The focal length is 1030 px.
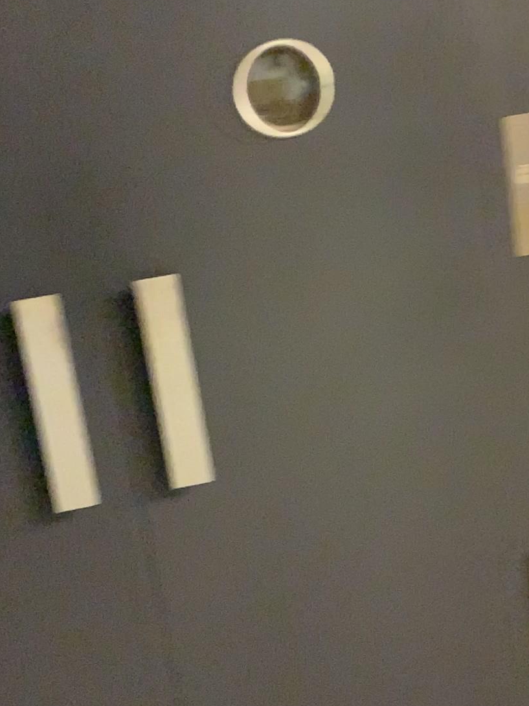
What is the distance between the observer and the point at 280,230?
2.13 m

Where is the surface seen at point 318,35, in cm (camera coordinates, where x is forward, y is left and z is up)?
(205, -11, 64)

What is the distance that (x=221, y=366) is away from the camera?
7.17 feet

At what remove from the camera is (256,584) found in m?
2.30

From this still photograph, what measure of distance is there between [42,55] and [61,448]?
2.59 ft

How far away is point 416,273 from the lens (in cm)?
218

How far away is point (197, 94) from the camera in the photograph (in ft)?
6.71

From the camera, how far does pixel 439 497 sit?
7.55ft

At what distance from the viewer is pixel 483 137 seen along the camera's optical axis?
213cm

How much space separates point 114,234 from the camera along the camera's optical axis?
2.09 m

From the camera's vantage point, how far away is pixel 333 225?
2.14m

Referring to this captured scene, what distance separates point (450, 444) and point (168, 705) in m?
0.86

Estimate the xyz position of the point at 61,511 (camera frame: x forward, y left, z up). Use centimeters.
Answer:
(221, 43, -33)

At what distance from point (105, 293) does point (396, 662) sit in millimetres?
1072

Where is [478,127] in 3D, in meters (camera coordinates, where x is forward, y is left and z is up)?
(2.12, -0.45, 0.47)
